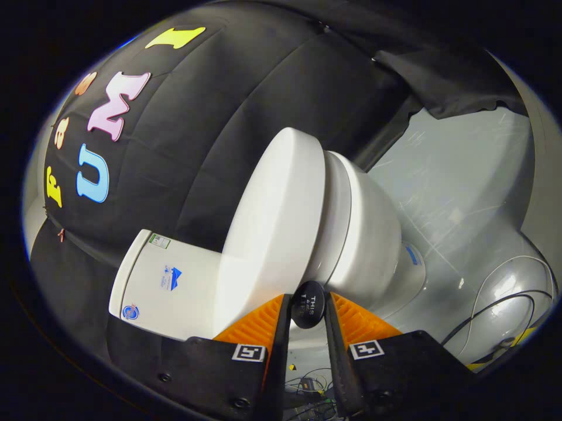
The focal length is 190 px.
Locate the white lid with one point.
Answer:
(271,222)

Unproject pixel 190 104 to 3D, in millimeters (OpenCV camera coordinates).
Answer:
(-377, -474, 563)

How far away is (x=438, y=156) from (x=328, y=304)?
917 mm

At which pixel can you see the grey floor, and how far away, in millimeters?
[452, 175], 518 millimeters

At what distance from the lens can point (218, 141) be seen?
68.7 centimetres

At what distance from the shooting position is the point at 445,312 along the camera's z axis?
12.12 inches

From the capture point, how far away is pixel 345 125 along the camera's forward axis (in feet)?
2.507

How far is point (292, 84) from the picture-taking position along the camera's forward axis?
60.5 cm

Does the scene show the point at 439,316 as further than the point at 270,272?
Yes

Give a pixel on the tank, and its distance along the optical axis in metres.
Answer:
(165, 283), 0.389 metres

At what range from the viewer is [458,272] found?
352 millimetres

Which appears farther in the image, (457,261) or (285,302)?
(457,261)

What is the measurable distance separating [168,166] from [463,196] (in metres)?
1.195

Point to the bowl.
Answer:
(370,234)

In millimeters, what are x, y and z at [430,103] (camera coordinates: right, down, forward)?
(713, -634, 546)

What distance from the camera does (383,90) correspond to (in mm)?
671

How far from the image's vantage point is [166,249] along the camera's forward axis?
1.617 ft

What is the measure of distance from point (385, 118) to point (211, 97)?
0.856 metres

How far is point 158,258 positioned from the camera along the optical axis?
1.467ft

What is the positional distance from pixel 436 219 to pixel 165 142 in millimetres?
1132

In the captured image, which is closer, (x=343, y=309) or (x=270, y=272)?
(x=343, y=309)
